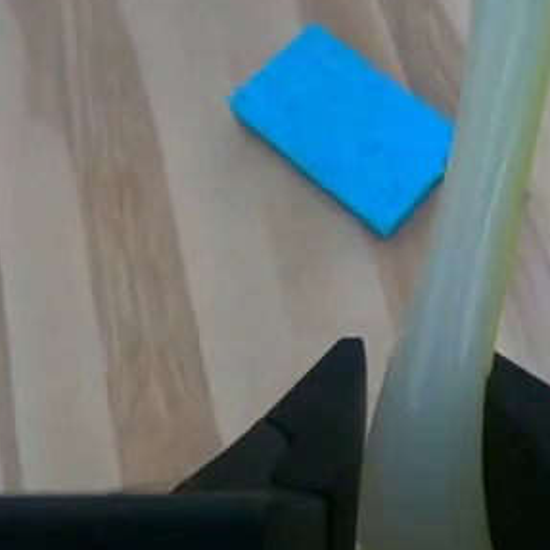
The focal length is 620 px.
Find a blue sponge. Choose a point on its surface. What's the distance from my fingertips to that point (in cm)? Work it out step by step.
Where the fingertips would meet: pixel (412, 364), depth ≈ 10.9 cm
Blue sponge: pixel (359, 133), depth ≈ 29.9 cm
Ahead = object depth - fingertip depth = 29.9 - 10.9 = 19.0 cm
Right of the fingertips ≈ -0.7 cm
Down from the fingertips ≈ -7.9 cm
Straight-line distance = √(ahead² + right² + down²) = √(19.0² + (-0.7)² + (-7.9)²) = 20.6 cm
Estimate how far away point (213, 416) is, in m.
0.283
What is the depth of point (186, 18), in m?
0.347
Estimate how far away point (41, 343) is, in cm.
30.2
